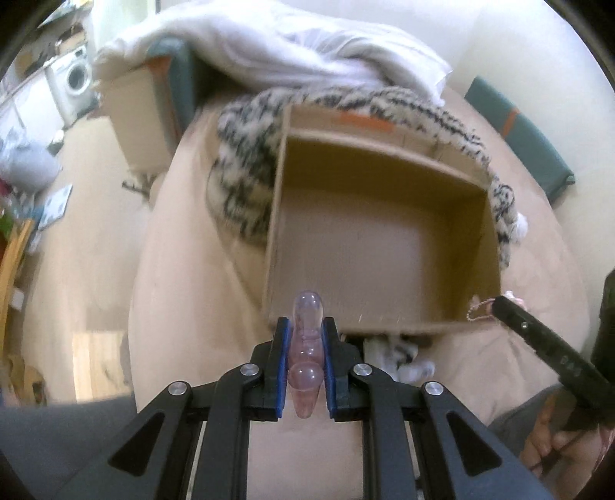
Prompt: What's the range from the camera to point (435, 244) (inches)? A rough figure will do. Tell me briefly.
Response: Estimated at 13 in.

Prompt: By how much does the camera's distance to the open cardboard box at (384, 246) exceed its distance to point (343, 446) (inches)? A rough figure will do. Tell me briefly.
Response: About 4 in.

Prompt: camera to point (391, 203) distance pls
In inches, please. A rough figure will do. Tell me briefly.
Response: I'd estimate 13 in.

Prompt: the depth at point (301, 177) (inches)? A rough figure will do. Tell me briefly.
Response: Around 12 in.

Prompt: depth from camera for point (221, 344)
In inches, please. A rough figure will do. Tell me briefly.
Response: 10 in, roughly.

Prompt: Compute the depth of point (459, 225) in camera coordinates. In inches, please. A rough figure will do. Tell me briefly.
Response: Around 12 in.

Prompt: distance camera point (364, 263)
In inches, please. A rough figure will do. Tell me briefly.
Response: Approximately 12 in.

